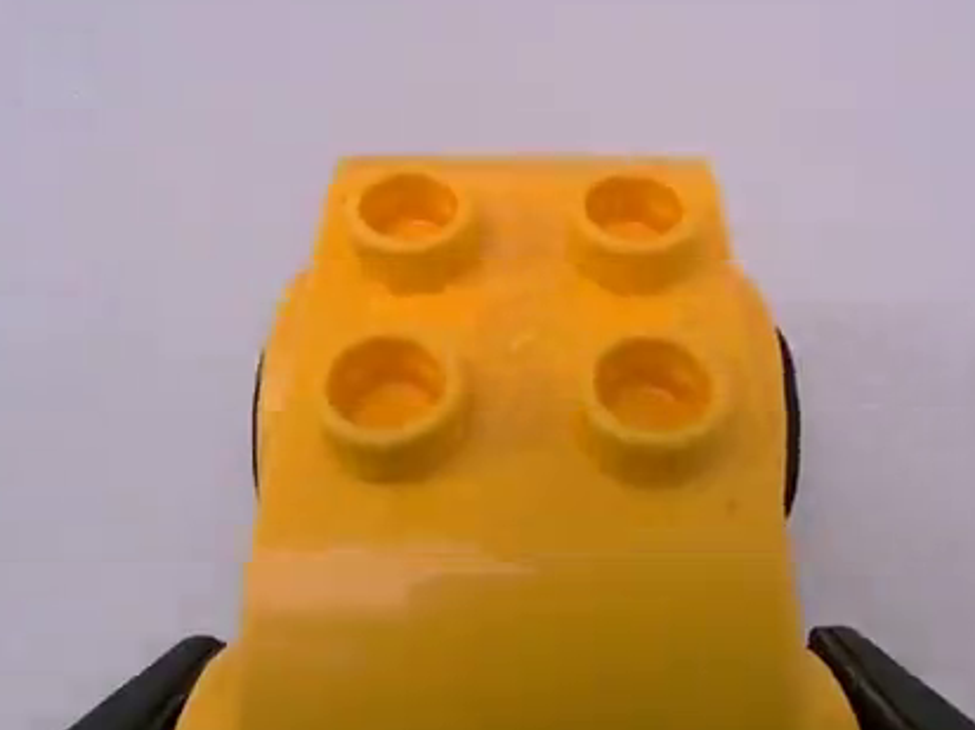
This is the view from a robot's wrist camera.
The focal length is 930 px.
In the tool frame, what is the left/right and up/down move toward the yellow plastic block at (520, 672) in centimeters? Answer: Move 0.1 cm to the left and 3.0 cm up.
